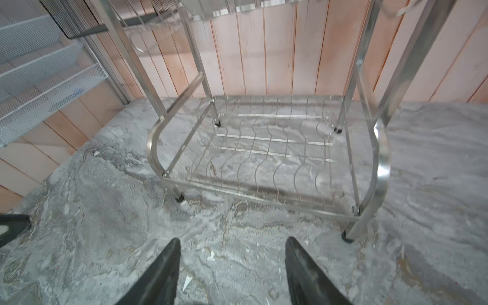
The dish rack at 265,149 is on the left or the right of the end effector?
Right
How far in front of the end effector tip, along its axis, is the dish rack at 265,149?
About 31.6cm
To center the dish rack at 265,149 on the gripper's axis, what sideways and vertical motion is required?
Right by 7.3cm, down by 9.9cm
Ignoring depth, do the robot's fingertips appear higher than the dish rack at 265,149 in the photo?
No
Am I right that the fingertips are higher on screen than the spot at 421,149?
No
